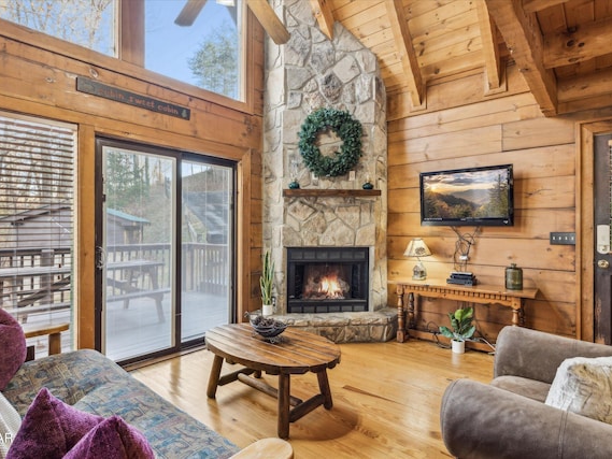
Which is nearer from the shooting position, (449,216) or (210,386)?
(210,386)

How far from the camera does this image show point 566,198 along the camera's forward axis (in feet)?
10.9

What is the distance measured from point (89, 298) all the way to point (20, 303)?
44 cm

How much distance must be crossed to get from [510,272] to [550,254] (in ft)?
1.37

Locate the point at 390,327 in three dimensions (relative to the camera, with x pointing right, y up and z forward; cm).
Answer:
(95, -109, 397)

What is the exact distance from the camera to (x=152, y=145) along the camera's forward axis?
11.1 ft

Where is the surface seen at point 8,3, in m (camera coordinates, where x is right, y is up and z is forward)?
(-2.14, 1.62, 2.58)

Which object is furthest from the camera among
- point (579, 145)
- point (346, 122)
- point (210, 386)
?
point (346, 122)

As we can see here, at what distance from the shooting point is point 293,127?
4107mm

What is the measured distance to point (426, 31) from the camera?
3.84 m

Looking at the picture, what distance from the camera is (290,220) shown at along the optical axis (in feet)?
13.5

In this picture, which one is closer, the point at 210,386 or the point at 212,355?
the point at 210,386

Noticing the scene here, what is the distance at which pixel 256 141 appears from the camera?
4306mm

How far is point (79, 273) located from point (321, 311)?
7.86 ft

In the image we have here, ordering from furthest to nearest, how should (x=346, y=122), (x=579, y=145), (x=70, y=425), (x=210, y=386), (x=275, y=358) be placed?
(x=346, y=122) → (x=579, y=145) → (x=210, y=386) → (x=275, y=358) → (x=70, y=425)

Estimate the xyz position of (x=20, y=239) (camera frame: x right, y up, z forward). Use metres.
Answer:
(-2.10, -0.07, 2.65)

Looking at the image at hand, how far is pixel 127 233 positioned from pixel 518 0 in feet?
11.2

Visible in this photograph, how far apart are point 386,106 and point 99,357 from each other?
12.9 feet

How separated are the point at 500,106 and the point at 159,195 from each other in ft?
11.7

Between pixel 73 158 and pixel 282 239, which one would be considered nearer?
pixel 73 158

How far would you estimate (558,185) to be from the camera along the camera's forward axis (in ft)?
11.0

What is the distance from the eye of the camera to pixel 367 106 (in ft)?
13.6

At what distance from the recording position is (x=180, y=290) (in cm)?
363
